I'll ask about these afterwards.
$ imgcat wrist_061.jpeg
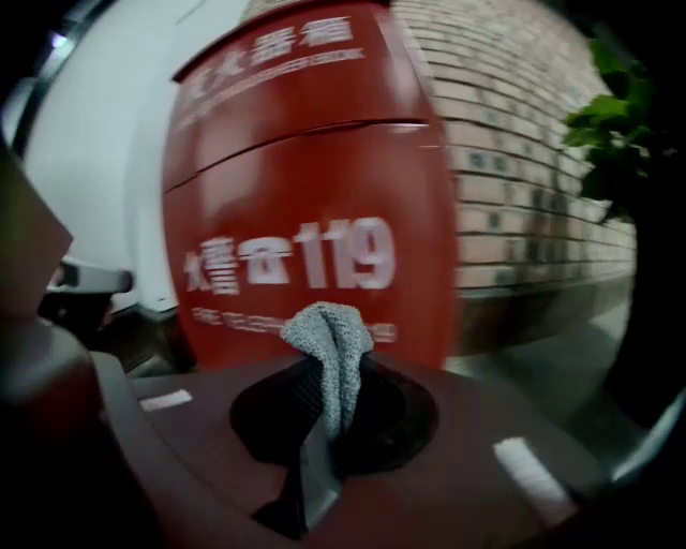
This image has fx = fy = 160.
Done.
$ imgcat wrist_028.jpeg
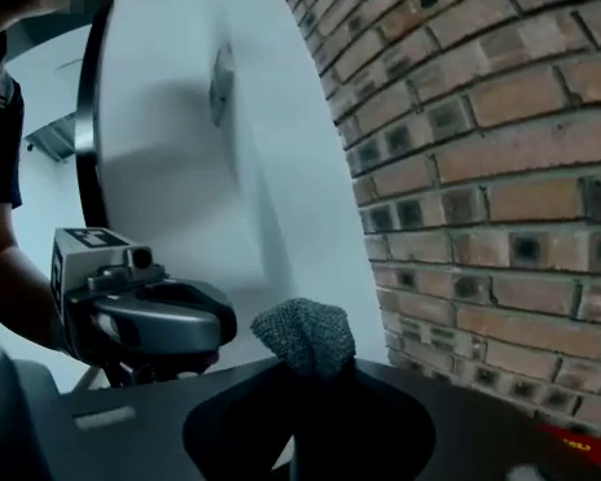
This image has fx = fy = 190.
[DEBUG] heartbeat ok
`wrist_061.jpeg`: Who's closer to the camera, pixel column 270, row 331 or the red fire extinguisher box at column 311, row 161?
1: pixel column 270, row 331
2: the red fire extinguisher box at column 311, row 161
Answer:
2
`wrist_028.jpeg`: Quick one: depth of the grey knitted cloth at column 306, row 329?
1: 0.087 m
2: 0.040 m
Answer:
1
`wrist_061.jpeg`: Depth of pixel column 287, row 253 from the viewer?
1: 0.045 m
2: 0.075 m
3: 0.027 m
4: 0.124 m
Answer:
4
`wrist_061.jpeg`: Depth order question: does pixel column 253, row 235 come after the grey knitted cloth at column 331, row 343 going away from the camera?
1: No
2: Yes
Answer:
2
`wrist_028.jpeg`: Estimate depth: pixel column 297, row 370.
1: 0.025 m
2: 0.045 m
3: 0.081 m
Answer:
3
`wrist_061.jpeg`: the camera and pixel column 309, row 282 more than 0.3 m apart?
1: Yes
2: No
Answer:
2
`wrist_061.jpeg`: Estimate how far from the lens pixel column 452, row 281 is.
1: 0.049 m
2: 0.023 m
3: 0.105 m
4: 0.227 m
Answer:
3
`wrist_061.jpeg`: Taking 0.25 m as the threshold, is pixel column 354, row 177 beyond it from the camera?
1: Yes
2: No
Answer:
2
